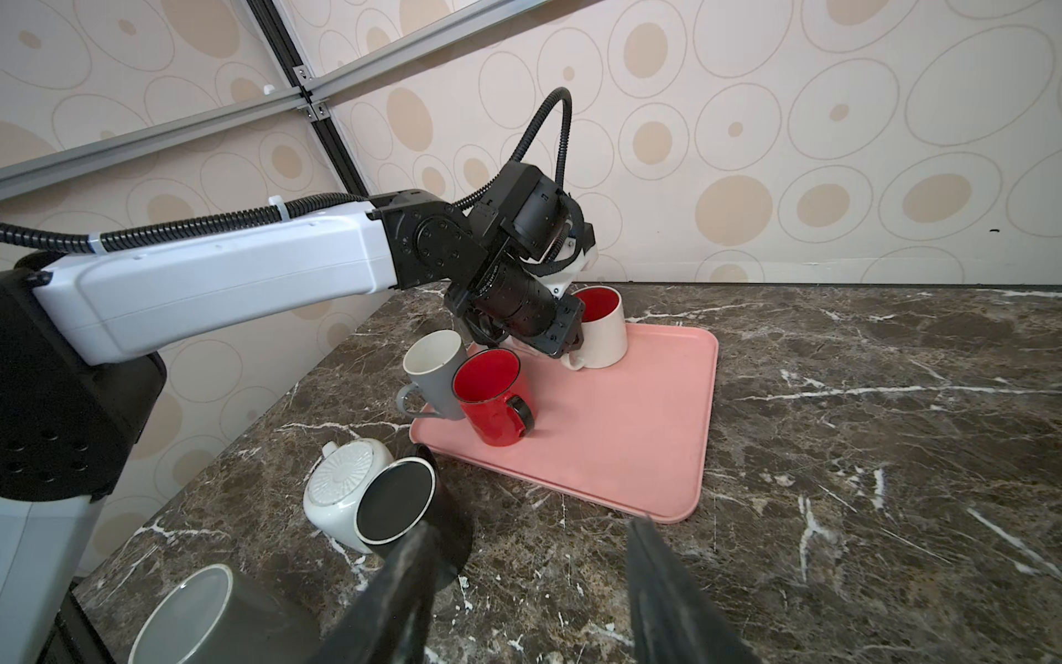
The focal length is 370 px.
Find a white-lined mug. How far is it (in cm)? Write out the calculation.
Location: (435, 374)
Opposite edges: (430, 405), (434, 331)
Span in pixels = √((434 - 430)² + (405 - 331)²) = 74 px
Physical span ≈ 9.7 cm
Distance from the camera = focal length × physical span / span in pixels = 370 × 9.7 / 74 = 48.5 cm
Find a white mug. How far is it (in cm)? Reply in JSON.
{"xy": [603, 328], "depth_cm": 48.5}
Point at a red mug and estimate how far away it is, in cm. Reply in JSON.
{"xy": [493, 403], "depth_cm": 41.7}
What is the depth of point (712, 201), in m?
0.57
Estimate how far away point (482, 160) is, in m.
0.70
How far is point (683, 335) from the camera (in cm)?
52.6
